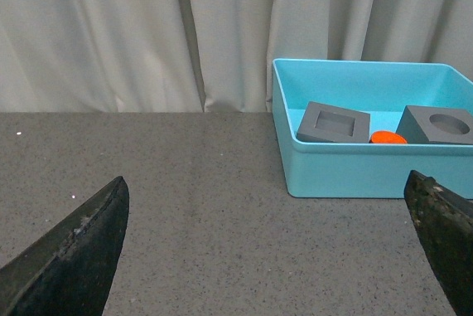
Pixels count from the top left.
### Please say distance from gripper finger tip until the box at (460, 168). Measure in inches.
16.7 in

